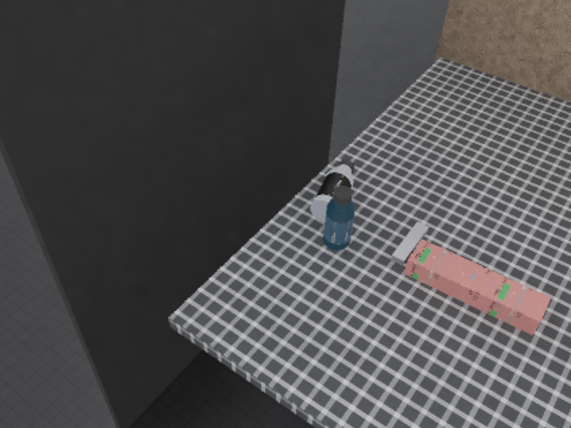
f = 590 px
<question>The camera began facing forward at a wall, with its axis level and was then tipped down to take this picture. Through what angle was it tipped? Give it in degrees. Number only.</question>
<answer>45</answer>
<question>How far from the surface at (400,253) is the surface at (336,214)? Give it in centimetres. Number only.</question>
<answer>13.2</answer>
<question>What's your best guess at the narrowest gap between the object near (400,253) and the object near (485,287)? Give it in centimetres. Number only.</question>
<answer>0.8</answer>
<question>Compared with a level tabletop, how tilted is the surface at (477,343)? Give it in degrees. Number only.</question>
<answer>0</answer>
